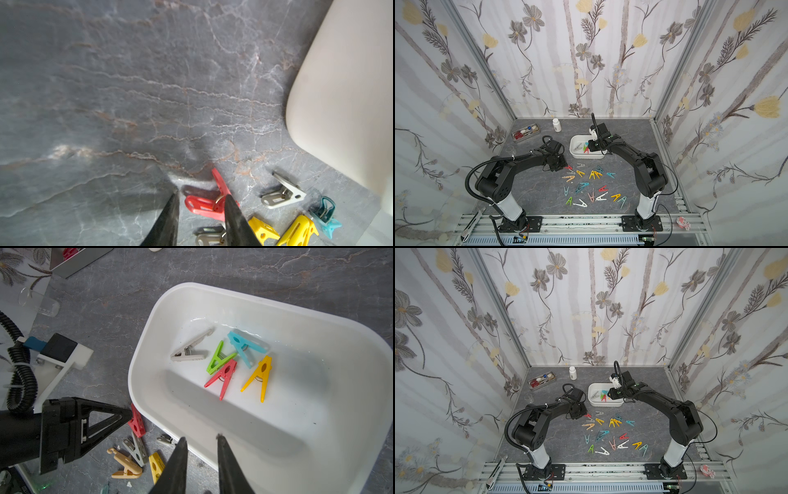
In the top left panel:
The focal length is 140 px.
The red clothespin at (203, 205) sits 0.008 m from the gripper's fingertips.
